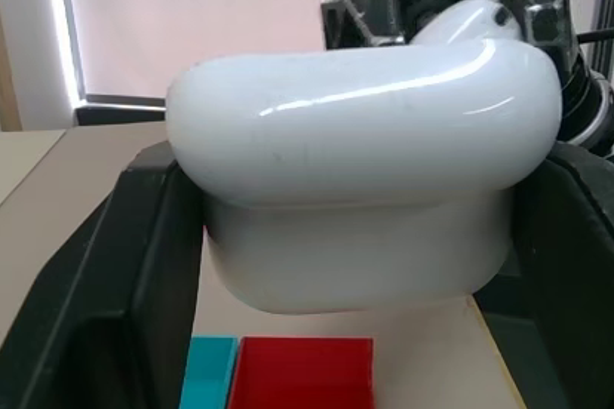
| gripper opening for the white case | 4.6 cm. |
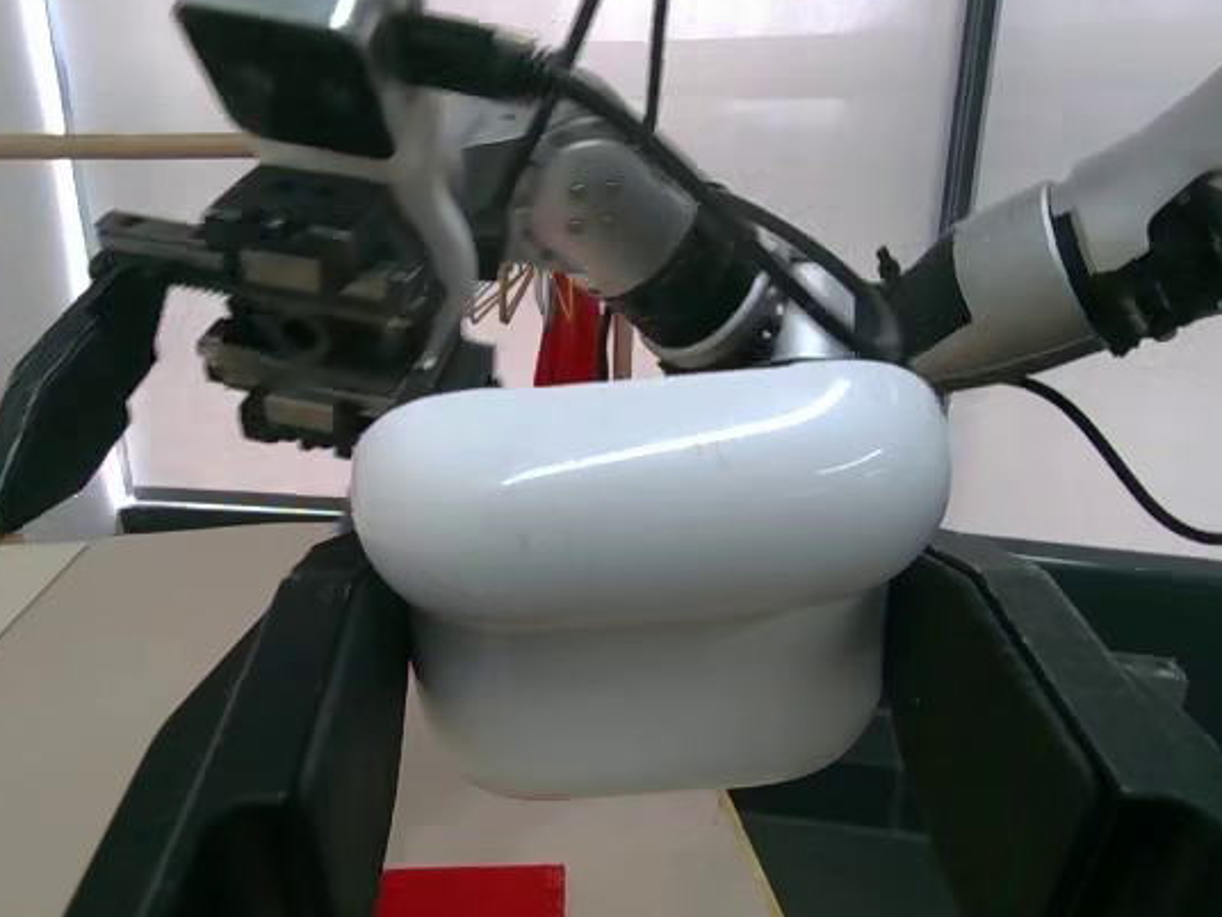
| gripper opening for the case | 4.5 cm. |
